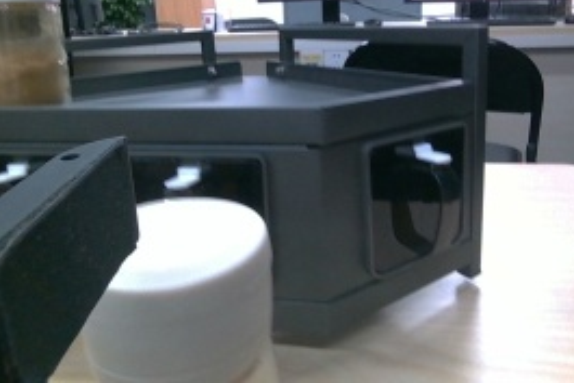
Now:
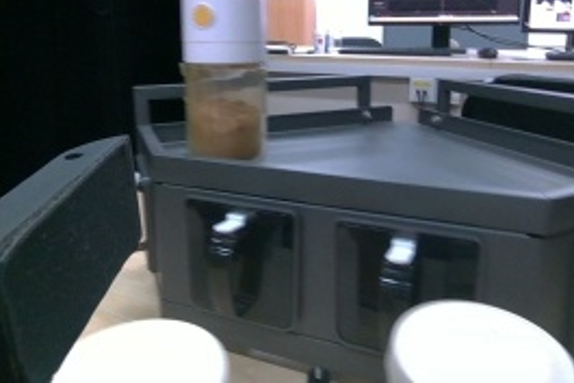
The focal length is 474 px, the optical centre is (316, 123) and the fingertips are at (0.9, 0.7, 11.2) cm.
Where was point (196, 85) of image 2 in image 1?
out of view
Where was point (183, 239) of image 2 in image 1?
out of view
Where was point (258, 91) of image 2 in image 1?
[47, 33]
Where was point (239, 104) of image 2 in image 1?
[25, 49]
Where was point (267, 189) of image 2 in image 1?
[50, 132]
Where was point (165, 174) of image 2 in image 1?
out of view
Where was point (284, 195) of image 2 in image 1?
[69, 137]
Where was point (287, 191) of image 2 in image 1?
[71, 132]
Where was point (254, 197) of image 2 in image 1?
[37, 144]
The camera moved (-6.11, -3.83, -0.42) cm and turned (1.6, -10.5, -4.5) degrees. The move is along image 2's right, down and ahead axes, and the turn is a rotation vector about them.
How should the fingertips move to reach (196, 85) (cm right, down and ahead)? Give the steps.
Same point in image 1: out of view, so can't triangulate
Estimated depth ≈ 26.4 cm
Right of the camera = (x - centre x) × depth / focal length = (196 - 316) × 26.4 / 474 = -6.7 cm
Down from the camera = (y - centre y) × depth / focal length = (85 - 123) × 26.4 / 474 = -2.1 cm
Offset = (right, down, depth) - fingertips = (-6.7, -2.1, 26.4) - (0.9, 0.7, 11.2) = (-7.6, -2.8, 15.2) cm
Would closing now pinch that exact spot? no
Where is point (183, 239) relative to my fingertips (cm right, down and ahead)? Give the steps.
Same point in image 1: out of view, so can't triangulate
Estimated depth ≈ 27.7 cm
Right of the camera = (x - centre x) × depth / focal length = (183 - 316) × 27.7 / 474 = -7.8 cm
Down from the camera = (y - centre y) × depth / focal length = (239 - 123) × 27.7 / 474 = 6.8 cm
Offset = (right, down, depth) - fingertips = (-7.8, 6.8, 27.7) - (0.9, 0.7, 11.2) = (-8.7, 6.1, 16.5) cm
Would closing now pinch that exact spot? no
